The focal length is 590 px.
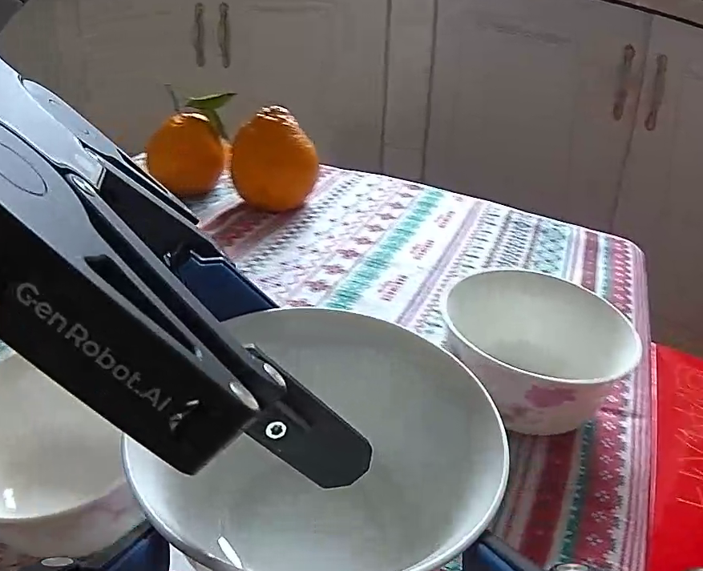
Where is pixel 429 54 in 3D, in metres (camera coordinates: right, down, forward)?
(0.146, -0.434, 1.050)

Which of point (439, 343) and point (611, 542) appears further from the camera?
point (439, 343)

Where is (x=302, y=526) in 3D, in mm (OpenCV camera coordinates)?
(-14, 69, 161)

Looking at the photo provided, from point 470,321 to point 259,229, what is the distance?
9.03 inches

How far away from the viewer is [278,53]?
1.138 meters

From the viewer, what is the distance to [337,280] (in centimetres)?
43.4

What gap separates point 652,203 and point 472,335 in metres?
0.869

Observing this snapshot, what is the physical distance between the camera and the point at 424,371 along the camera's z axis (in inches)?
7.01

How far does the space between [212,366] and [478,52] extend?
1.047 m

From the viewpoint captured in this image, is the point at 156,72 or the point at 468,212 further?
the point at 156,72

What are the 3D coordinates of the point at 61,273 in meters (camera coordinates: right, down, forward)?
(-0.045, -0.003, 0.087)

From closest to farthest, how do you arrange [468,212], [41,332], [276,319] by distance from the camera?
1. [41,332]
2. [276,319]
3. [468,212]

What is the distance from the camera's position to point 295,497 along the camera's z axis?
16.7 centimetres

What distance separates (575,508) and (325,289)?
0.760ft

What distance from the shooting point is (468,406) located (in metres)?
0.166

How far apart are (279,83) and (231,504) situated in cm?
112.5

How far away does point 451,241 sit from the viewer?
50.6 centimetres

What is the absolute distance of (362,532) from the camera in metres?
0.160

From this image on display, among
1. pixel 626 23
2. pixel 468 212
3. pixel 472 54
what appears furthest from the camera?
pixel 472 54

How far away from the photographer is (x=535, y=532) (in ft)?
0.811

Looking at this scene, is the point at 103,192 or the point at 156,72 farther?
the point at 156,72

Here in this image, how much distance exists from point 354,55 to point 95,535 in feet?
3.458

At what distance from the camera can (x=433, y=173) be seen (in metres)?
1.161
